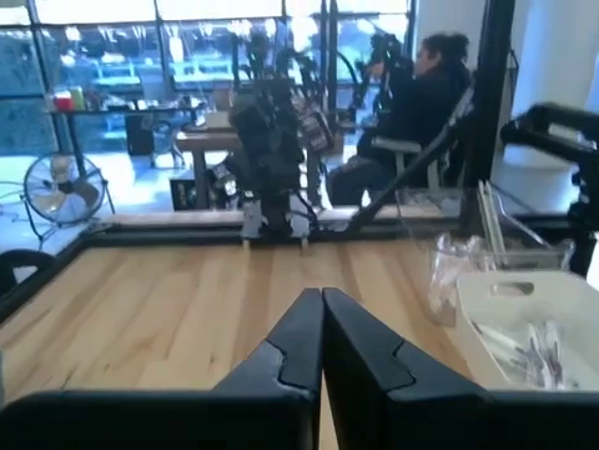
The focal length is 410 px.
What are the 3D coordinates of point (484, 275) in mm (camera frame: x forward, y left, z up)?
(465, -212, -58)

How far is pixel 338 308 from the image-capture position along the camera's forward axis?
0.297 feet

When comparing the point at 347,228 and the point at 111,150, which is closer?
the point at 347,228

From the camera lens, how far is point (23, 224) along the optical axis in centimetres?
337.0

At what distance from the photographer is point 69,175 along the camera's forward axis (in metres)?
3.330

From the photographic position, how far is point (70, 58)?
4.129m

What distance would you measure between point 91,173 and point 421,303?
138.89 inches

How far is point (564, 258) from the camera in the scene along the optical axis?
1.560 feet

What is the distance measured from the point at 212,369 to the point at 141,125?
431.8 cm

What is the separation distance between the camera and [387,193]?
0.722 m

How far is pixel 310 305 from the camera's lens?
9.2 cm

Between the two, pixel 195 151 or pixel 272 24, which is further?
pixel 272 24

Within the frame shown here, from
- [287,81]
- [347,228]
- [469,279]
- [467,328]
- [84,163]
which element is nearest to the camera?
[467,328]

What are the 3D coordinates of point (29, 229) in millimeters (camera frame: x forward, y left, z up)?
(3247, 2225, -35)

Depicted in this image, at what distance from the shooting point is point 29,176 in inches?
130.37

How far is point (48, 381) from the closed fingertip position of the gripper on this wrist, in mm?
451

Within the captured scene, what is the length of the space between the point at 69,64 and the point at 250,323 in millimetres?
4674

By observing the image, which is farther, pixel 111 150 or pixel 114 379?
pixel 111 150

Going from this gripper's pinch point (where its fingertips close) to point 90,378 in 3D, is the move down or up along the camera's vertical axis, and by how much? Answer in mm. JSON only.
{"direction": "down", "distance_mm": 148}

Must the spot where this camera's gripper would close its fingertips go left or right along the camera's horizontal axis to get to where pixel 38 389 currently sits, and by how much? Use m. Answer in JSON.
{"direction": "left", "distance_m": 0.286}

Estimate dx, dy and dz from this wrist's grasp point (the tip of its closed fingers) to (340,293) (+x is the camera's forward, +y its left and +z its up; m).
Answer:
(-0.007, -0.003, 0.003)

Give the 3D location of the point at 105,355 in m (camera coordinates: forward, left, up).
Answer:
(0.469, 0.230, -0.154)

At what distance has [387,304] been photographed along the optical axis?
1.841 feet

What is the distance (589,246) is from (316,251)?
510 millimetres

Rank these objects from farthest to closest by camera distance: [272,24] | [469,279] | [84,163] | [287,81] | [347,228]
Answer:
[272,24] → [84,163] → [347,228] → [287,81] → [469,279]

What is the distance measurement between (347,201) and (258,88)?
57.55 inches

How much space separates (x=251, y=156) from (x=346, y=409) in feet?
1.672
